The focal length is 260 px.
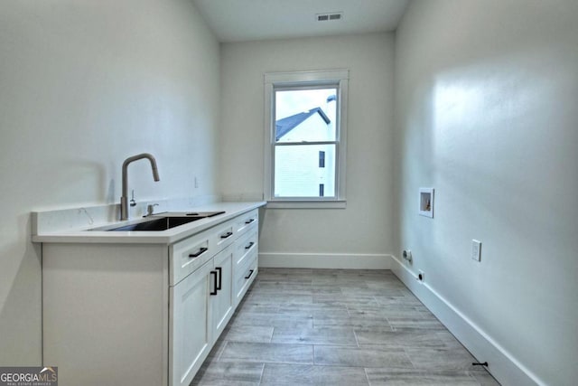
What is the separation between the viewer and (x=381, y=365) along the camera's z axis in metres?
1.53

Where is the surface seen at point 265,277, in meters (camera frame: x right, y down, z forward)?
(-0.26, 0.97, 2.97)

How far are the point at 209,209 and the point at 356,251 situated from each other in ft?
6.36

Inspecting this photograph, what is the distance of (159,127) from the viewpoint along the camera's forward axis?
2059 millimetres

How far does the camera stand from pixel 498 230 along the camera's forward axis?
144cm

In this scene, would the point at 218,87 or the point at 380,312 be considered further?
the point at 218,87

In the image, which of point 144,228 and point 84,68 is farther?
point 144,228

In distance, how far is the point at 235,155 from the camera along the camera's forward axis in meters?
3.42

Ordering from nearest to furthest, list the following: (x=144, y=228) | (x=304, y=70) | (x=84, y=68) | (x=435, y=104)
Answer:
1. (x=84, y=68)
2. (x=144, y=228)
3. (x=435, y=104)
4. (x=304, y=70)

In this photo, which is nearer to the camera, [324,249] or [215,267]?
[215,267]

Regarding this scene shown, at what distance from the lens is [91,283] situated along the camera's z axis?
3.56 ft

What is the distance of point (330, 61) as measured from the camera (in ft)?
10.7

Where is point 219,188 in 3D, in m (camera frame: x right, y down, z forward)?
(-0.90, -0.06, 3.39)

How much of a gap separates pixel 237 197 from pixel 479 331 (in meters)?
2.71

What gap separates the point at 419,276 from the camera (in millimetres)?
2439

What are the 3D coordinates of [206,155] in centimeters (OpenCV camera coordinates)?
(-94, -42, 297)

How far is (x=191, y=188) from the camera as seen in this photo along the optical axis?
8.52 feet

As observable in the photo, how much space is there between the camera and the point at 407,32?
2762 mm

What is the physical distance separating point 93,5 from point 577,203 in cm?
246

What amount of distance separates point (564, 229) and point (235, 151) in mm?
3058

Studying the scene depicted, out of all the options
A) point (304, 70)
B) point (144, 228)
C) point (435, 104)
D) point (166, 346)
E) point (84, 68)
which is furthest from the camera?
point (304, 70)

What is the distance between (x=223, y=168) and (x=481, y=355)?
3038 mm

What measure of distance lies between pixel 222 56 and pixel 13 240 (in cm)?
307
